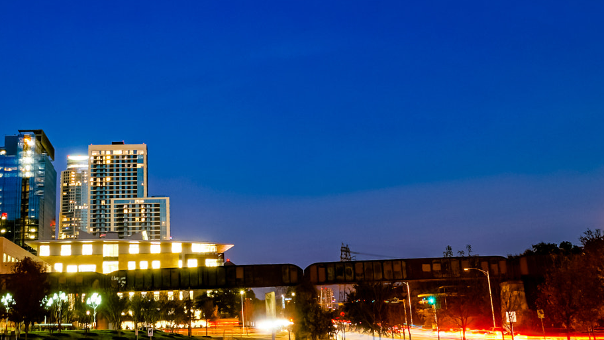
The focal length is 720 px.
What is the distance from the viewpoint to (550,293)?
79.0 m

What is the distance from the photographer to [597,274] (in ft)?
260

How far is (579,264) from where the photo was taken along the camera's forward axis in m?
86.1

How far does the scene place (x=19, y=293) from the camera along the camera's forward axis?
76312 mm
